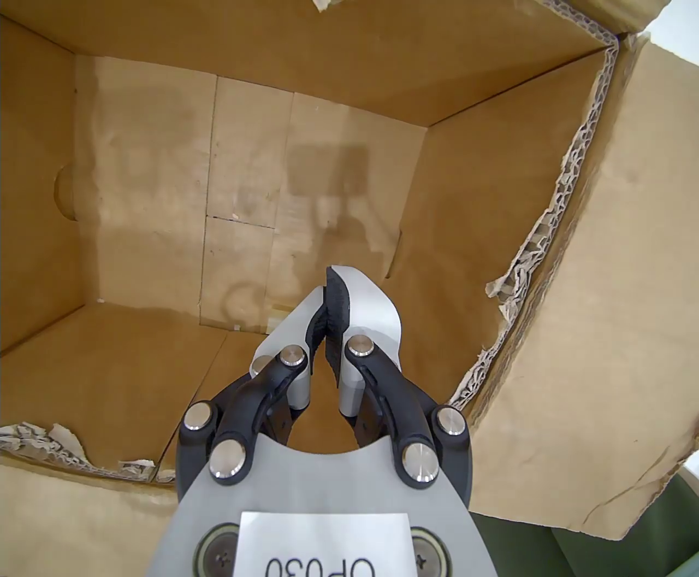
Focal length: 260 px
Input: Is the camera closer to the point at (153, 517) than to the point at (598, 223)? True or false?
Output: false
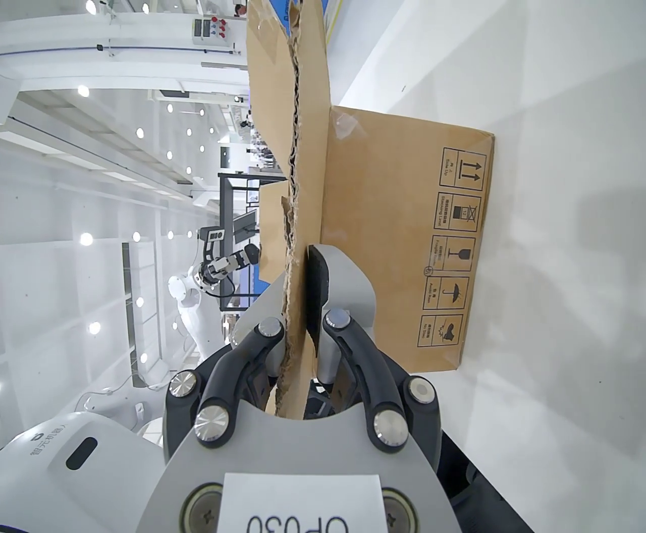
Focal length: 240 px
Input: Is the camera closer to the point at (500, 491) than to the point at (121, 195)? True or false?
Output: true
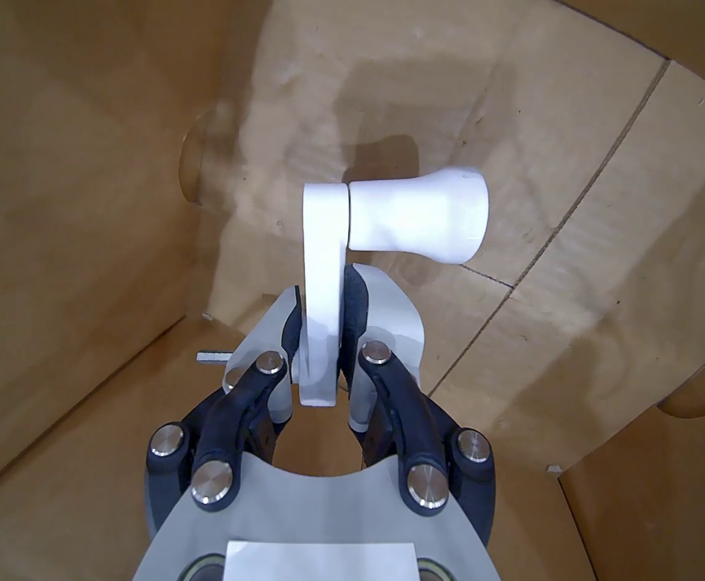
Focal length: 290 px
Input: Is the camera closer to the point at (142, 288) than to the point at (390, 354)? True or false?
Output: false
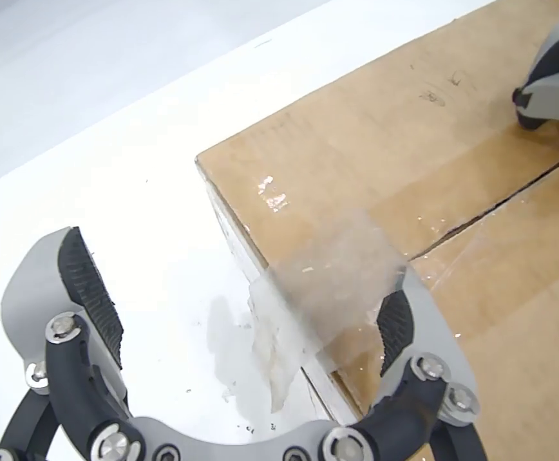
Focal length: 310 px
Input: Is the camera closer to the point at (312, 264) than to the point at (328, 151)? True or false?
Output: true
